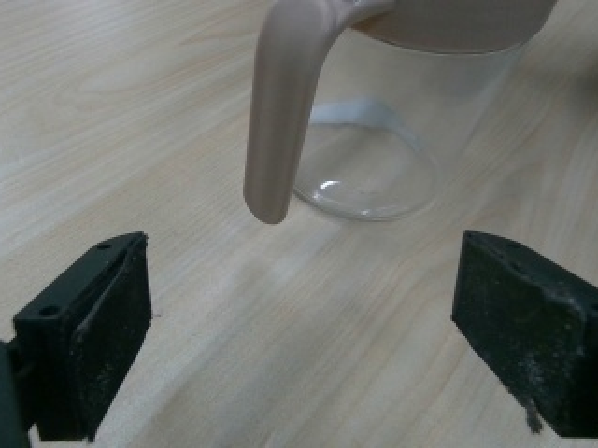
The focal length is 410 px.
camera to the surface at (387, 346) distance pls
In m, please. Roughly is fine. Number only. 0.14
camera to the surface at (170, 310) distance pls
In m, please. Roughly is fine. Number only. 0.14
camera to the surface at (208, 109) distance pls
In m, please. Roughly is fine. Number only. 0.21
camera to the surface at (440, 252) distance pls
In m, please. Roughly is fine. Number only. 0.17
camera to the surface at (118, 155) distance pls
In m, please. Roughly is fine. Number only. 0.18
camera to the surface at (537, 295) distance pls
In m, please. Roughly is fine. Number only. 0.07
